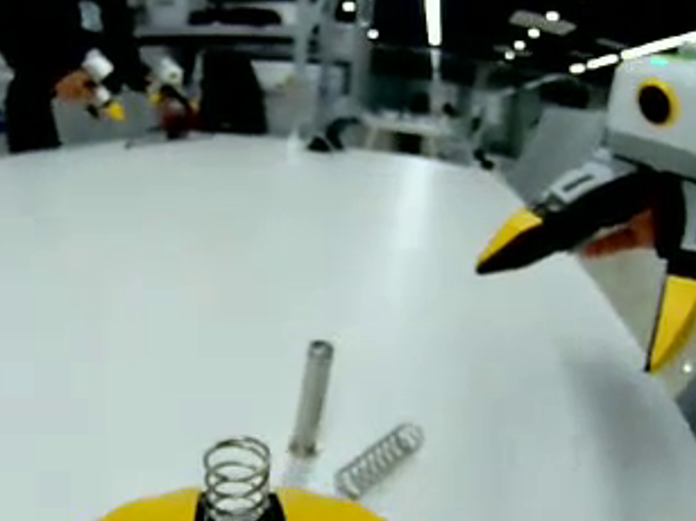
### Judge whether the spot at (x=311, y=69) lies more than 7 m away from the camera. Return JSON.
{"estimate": false}

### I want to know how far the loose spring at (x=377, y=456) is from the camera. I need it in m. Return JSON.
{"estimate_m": 0.21}

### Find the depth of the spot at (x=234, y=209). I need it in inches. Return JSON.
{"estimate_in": 25}

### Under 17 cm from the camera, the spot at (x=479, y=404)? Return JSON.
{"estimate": false}

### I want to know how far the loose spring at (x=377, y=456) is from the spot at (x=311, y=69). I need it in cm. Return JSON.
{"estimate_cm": 292}

